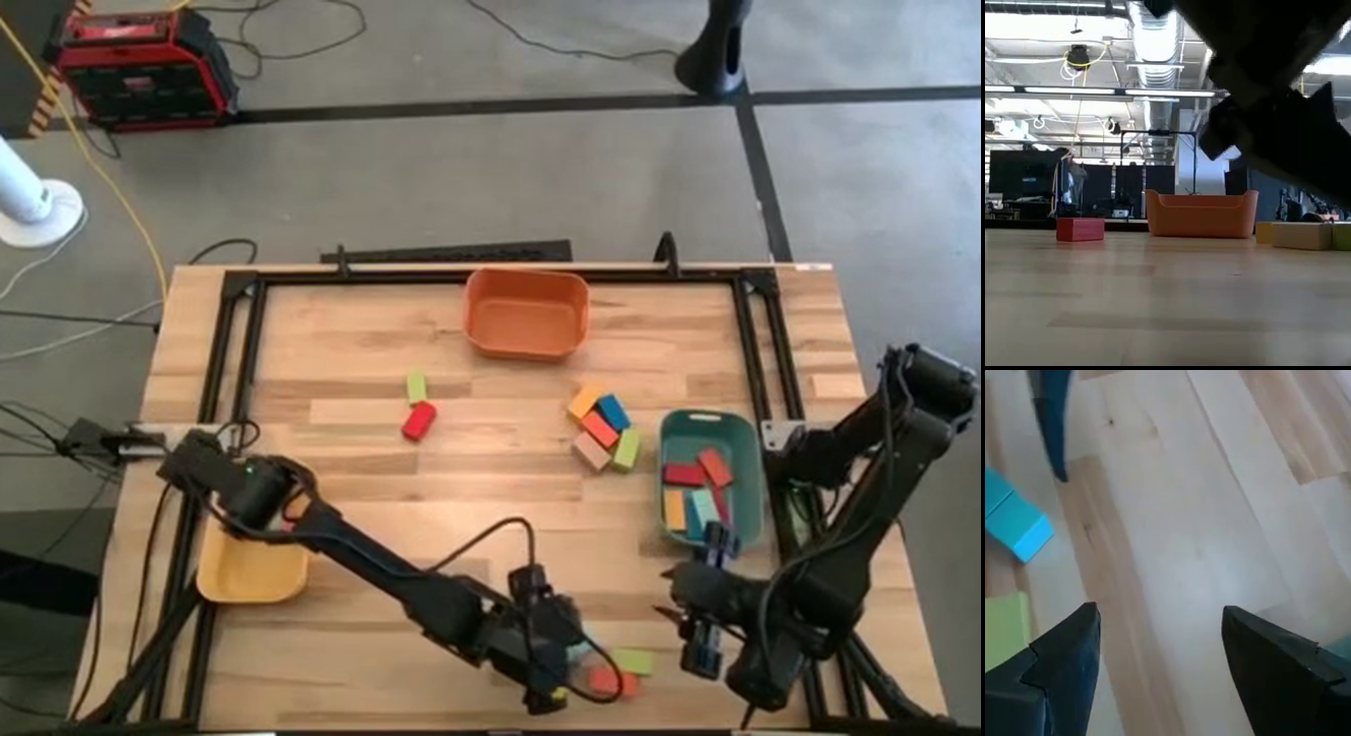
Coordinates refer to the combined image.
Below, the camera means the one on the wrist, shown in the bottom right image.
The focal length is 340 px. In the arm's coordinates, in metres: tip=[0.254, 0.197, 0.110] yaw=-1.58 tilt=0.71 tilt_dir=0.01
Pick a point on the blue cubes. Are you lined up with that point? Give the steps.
Blue cubes: pixel (1007, 516)
Where the gripper would land if it went straight down: (1151, 650)
Gap right in the picture: about -0.091 m
Gap up in the picture: about 0.078 m
Picture right, in the arm's axes = (cos(yaw), sin(yaw)) = (cos(-1.58), sin(-1.58)) = (-0.009, -1.000)
Picture up, in the arm's axes = (-sin(yaw), cos(yaw)) = (1.000, -0.009)
Move = gap right * picture right + gap up * picture up = -0.091 * (-0.009, -1.000) + 0.078 * (1.000, -0.009) = (0.079, 0.090) m
Target = tip + move = (0.254, 0.197) + (0.079, 0.090) = (0.333, 0.287) m
Distance to move = sqrt(0.079^2 + 0.090^2) = 0.120 m
Lined up (within 0.02 m)? 0.120 >= 0.02, so no
